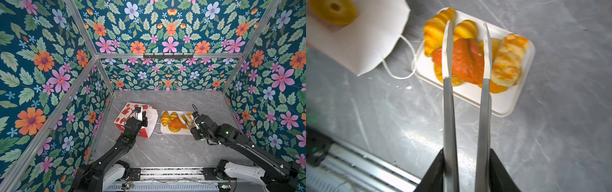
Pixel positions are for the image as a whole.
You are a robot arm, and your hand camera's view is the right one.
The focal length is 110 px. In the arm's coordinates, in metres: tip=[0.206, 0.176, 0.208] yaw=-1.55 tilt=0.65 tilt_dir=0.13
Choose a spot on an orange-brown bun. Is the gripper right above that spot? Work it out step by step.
Orange-brown bun: at (463, 61)
Spot straight below the gripper: (470, 126)
Error right in the image ≈ -0.011 m
Error up in the image ≈ 0.134 m
Image right, in the arm's axes = (cos(yaw), sin(yaw)) = (cos(-1.55), sin(-1.55)) = (0.021, -1.000)
Image up, in the arm's axes = (-sin(yaw), cos(yaw)) = (1.000, 0.021)
Move = error right × image right + error up × image up = -0.011 × (0.021, -1.000) + 0.134 × (1.000, 0.021) = (0.134, 0.014) m
New position = tip + move = (0.206, 0.176) + (0.134, 0.014) = (0.340, 0.190) m
Distance to move = √(0.134² + 0.014²) = 0.135 m
Lined up (within 0.02 m)? 0.135 ≥ 0.02, so no
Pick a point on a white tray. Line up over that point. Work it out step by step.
White tray: at (496, 102)
Spot straight below the gripper: (470, 126)
Error right in the image ≈ 0.071 m
Error up in the image ≈ 0.059 m
Image right, in the arm's axes = (cos(yaw), sin(yaw)) = (cos(-1.55), sin(-1.55)) = (0.021, -1.000)
Image up, in the arm's axes = (-sin(yaw), cos(yaw)) = (1.000, 0.021)
Move = error right × image right + error up × image up = 0.071 × (0.021, -1.000) + 0.059 × (1.000, 0.021) = (0.060, -0.070) m
New position = tip + move = (0.206, 0.176) + (0.060, -0.070) = (0.266, 0.106) m
Distance to move = √(0.060² + (-0.070)²) = 0.092 m
Lined up already (within 0.02 m)? 0.092 ≥ 0.02, so no
